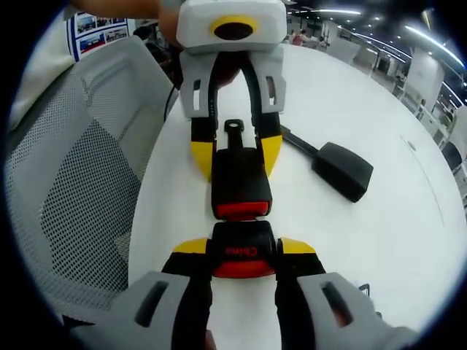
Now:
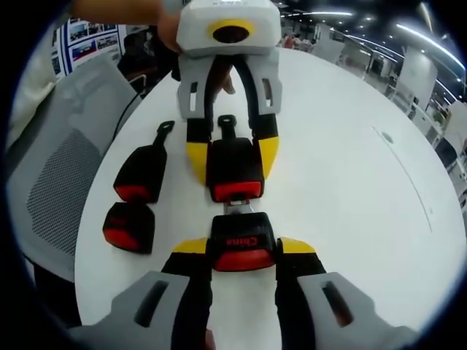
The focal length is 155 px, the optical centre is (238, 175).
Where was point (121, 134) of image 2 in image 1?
[169, 128]
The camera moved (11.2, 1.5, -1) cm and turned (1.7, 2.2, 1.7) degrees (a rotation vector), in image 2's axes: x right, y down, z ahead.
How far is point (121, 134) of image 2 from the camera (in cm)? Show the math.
Match in image 1: (169, 128)
Lens distortion: too large to triangulate
Depth by eye: about 24.3 cm
